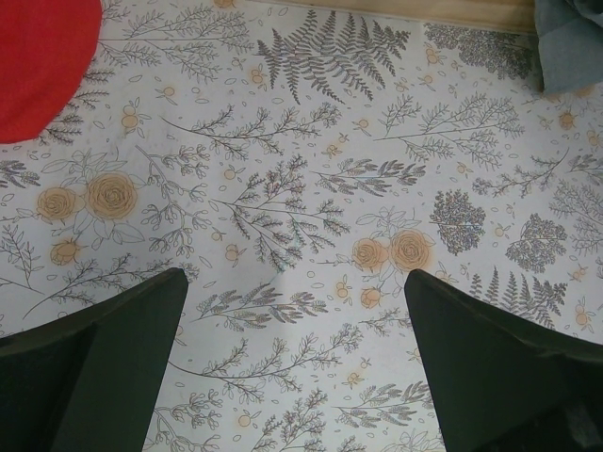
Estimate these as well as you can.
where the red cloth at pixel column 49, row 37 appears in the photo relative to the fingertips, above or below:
above
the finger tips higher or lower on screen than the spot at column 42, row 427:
higher
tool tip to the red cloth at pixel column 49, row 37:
28.3 cm
